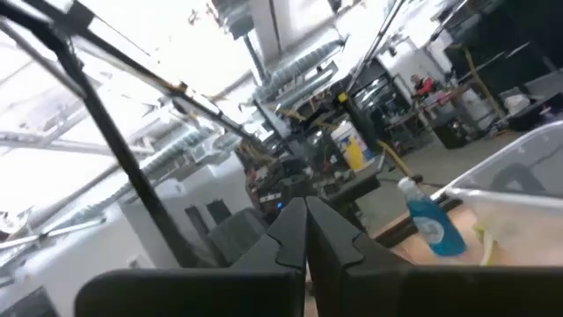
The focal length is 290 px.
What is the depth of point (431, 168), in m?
4.50
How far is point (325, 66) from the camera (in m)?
5.56
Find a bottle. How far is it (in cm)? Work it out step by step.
Pixel: (441, 234)
Edges: (402, 179), (454, 255)
Apparent span = √((454 - 402)² + (255 - 179)²) = 92 px
Physical span ≈ 17.0 cm
Depth = focal length × physical span / apparent span = 290 × 17.0 / 92 = 53.6 cm
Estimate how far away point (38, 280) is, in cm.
467.2
